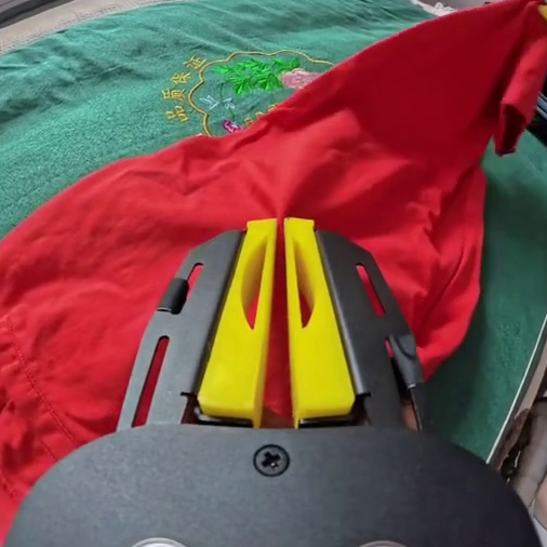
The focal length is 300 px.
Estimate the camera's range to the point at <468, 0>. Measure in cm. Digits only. 185.5
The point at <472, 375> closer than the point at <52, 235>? no
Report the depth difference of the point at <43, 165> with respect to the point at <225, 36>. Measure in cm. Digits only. -19.5
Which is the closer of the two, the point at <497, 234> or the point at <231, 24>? point at <497, 234>
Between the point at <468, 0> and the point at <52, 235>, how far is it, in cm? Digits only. 379.6
